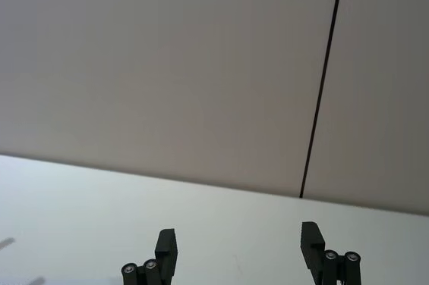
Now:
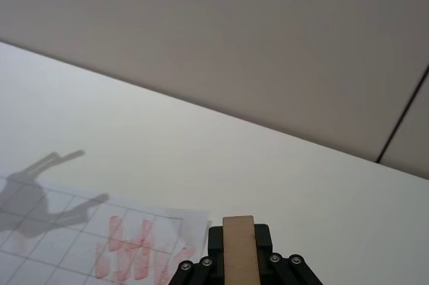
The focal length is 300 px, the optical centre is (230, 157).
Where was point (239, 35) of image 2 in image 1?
[159, 107]
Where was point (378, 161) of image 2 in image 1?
[301, 195]
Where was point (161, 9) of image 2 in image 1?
[84, 93]
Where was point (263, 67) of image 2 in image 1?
[185, 131]
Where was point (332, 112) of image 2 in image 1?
[252, 160]
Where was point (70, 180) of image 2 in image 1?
[0, 272]
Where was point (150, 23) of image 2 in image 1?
[75, 106]
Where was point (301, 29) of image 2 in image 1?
[210, 96]
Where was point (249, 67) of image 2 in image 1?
[173, 133]
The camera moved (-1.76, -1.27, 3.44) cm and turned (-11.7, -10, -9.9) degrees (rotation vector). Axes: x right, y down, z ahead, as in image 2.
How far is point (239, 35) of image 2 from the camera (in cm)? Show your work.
Same point in image 1: (159, 107)
Lens distortion: small
Without the rotation = (159, 107) rotated by (11.7, 10, 9.9) degrees = (225, 35)
Disparity in x = 225 − 239 = -14 px
Pixels from centre = 225 − 230 = -5 px
Depth = (focal length × move right − pixels from centre × move ahead) / disparity = (300 × (-1.76) − (-5) × 3.44) / (-14) = (-528 − (-17.2)) / (-14) = -510.8 / (-14) = 36.5 cm
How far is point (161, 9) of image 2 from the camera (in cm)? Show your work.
Same point in image 1: (84, 93)
Lens distortion: small
Without the rotation = (84, 93) rotated by (11.7, 10, 9.9) degrees = (154, 11)
Disparity in x = 154 − 161 = -7 px, too small to triangulate
Depth by eye ≈ 38.6 cm
